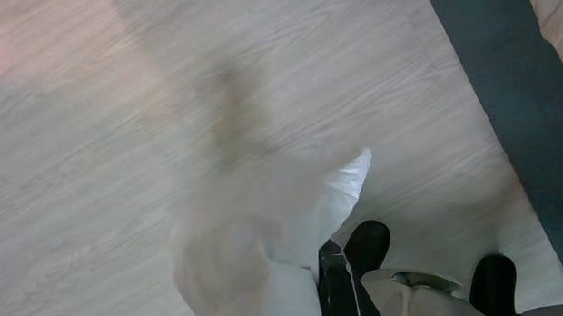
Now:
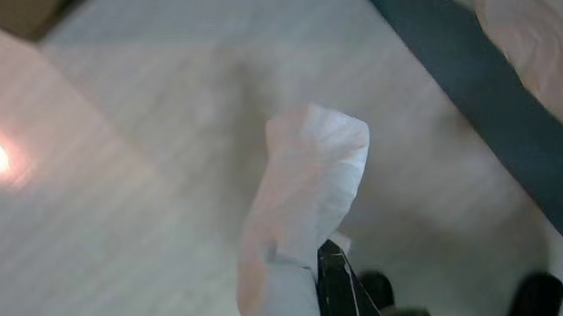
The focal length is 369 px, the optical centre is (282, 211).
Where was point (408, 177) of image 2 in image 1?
[399, 138]
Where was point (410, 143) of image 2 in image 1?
[407, 105]
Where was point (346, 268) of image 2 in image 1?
on the gripper
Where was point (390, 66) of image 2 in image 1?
[401, 27]
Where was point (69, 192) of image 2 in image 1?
[55, 93]
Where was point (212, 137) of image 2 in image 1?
[215, 63]
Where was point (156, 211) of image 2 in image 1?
[145, 128]
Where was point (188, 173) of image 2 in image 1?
[184, 96]
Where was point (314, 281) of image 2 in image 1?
on the gripper
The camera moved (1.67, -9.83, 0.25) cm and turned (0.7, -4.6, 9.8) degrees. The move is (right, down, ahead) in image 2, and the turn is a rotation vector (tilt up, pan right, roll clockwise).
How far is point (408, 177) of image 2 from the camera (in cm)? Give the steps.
In image 1: (399, 138)
Lens distortion: small
With the camera's turn undone = (399, 138) rotated by (-0.7, 4.6, -9.8) degrees = (418, 119)
Parallax in y = 119 − 177 = -58 px
Pixels from centre = 119 − 211 = -92 px
Depth = (focal length × move down − pixels from centre × move ahead) / parallax = (369 × (-9.83) − (-92) × 0.25) / (-58) = (-3627.27 − (-23)) / (-58) = -3604.27 / (-58) = 62.1 cm
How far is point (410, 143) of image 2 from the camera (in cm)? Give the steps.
In image 1: (407, 105)
Lens distortion: small
With the camera's turn undone = (407, 105) rotated by (-0.7, 4.6, -9.8) degrees = (420, 84)
Parallax in y = 84 − 143 = -59 px
Pixels from centre = 84 − 211 = -127 px
Depth = (focal length × move down − pixels from centre × move ahead) / parallax = (369 × (-9.83) − (-127) × 0.25) / (-59) = (-3627.27 − (-31.75)) / (-59) = -3595.52 / (-59) = 60.9 cm
